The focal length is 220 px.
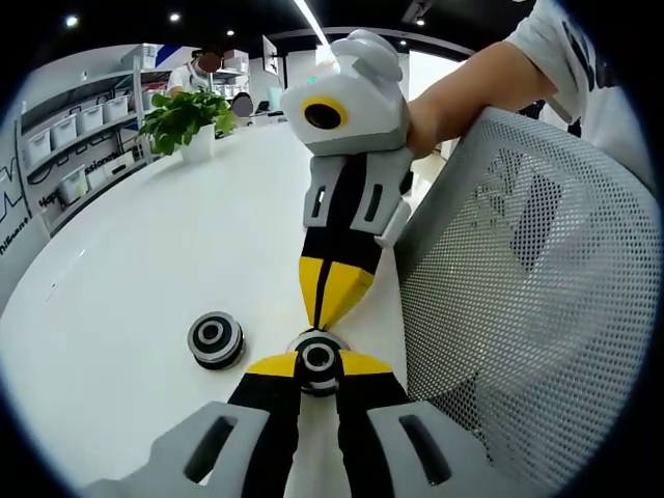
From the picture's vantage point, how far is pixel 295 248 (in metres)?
0.24

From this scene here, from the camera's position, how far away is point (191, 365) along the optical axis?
12.7 centimetres

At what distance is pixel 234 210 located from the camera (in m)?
0.31

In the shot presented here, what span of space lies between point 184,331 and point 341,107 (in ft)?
0.66

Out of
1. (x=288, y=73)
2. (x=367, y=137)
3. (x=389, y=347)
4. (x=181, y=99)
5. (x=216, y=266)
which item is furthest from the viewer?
(x=288, y=73)

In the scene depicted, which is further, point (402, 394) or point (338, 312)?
point (338, 312)

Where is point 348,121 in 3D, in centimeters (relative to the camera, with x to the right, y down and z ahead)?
(1.2, -7.5, 11.0)

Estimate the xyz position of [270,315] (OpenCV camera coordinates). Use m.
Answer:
(-0.047, 0.051, 0.169)

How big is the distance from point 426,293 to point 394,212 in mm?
90

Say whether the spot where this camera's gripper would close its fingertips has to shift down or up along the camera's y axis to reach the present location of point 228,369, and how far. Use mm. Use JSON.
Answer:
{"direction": "down", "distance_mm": 25}

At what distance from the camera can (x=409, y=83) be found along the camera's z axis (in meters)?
3.76

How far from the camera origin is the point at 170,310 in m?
0.17

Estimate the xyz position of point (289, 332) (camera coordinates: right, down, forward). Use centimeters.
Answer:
(-2.9, 6.0, 15.7)

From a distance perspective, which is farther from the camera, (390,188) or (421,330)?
(421,330)

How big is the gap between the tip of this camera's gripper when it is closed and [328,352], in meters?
0.01

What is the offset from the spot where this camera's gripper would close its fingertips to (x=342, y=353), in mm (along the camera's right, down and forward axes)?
(4, -7, -10)

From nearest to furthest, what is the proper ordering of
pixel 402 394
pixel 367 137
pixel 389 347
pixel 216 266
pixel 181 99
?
pixel 402 394
pixel 367 137
pixel 389 347
pixel 216 266
pixel 181 99

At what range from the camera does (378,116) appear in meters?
0.10

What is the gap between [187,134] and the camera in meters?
0.54

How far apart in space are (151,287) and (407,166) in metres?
0.27

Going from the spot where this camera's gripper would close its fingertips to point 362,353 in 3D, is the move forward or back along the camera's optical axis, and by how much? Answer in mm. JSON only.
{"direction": "forward", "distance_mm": 28}

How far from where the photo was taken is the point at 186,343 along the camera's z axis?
141mm

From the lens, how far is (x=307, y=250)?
0.498 feet

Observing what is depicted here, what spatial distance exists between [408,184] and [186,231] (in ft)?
0.97

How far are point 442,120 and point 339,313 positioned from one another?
0.21m
